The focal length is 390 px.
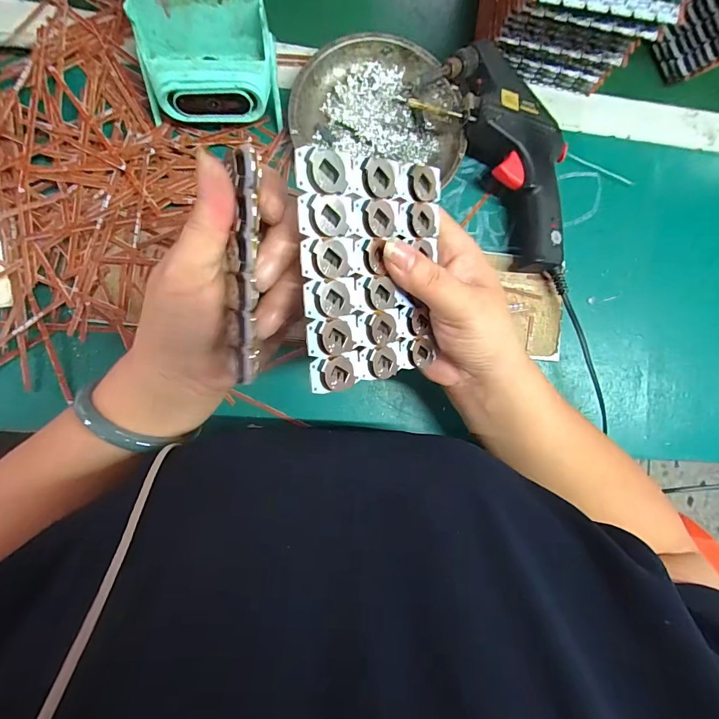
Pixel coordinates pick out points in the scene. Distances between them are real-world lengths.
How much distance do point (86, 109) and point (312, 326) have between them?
0.28m

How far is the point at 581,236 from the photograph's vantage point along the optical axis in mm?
358

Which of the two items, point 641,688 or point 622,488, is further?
point 622,488

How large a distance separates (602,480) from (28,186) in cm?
45.7

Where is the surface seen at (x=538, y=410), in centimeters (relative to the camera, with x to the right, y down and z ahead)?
(11.9, 3.4, 25.8)

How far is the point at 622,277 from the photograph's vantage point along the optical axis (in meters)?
0.36

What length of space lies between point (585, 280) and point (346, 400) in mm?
245

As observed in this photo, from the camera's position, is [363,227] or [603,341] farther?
[603,341]

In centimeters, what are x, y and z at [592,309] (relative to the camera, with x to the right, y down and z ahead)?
(21.2, -4.6, 35.4)

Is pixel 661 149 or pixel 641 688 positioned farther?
pixel 661 149

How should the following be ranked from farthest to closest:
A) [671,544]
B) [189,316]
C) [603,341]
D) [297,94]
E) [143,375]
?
[603,341]
[297,94]
[671,544]
[143,375]
[189,316]

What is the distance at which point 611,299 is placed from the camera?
358mm

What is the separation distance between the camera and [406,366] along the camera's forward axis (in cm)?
22.0

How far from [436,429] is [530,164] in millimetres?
232

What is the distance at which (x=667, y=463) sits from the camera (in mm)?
1237

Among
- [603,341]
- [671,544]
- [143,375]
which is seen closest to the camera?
[143,375]

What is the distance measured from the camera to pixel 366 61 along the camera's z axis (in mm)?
331

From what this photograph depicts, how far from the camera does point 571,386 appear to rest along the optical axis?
35.6 cm

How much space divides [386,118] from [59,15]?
269 mm

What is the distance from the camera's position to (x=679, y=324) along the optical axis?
36.6cm

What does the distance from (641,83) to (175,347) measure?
52.0cm

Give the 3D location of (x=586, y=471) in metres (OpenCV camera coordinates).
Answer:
(0.151, 0.075, 0.259)

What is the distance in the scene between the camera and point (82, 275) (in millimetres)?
286
